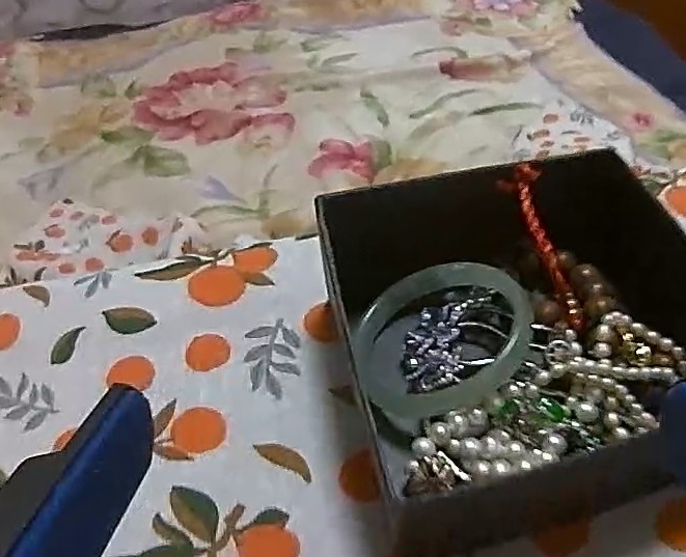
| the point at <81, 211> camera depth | 79.4 centimetres |
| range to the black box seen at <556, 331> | 22.5 centimetres |
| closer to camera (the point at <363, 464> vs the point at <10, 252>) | the point at <363, 464> |
